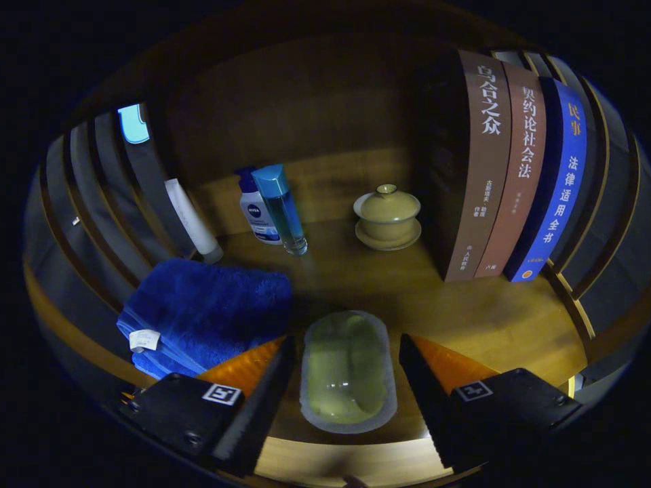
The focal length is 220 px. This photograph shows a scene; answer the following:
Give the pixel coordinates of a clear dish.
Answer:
[348,371]

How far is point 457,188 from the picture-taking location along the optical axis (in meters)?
0.160

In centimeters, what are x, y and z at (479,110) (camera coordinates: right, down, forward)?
(10.1, -10.8, 9.6)

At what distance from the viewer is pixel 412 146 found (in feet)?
0.866

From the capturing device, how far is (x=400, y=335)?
0.597 ft

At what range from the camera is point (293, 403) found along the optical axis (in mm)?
143

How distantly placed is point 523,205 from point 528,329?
0.471 feet

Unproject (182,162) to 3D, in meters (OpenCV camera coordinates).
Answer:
(-0.247, -0.161, 0.296)

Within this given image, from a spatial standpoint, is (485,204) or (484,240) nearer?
(485,204)

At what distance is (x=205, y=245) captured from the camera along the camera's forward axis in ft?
1.050

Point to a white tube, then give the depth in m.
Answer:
(193, 218), 0.286 m

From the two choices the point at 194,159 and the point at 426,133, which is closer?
the point at 426,133

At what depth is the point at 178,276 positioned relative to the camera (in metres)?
0.212

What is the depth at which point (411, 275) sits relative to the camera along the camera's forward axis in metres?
0.237

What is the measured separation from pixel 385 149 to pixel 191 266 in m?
0.301

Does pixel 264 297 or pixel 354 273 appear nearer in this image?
pixel 264 297

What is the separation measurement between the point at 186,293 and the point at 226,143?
0.800ft

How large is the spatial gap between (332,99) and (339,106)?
15 mm

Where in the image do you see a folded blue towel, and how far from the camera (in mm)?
[207,315], 170 mm

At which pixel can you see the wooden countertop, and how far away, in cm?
[485, 318], 16.7 cm

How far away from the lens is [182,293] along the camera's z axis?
0.193 m
